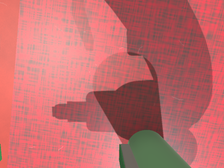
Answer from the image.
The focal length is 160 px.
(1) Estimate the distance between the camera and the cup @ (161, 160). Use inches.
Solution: Looks like 6 inches.
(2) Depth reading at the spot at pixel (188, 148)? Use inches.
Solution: That's 8 inches.
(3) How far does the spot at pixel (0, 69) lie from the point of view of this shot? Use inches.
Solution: Estimated at 7 inches.
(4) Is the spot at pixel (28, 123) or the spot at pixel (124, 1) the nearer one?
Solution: Closer: the spot at pixel (124, 1)
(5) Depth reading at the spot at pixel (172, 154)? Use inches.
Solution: About 6 inches.
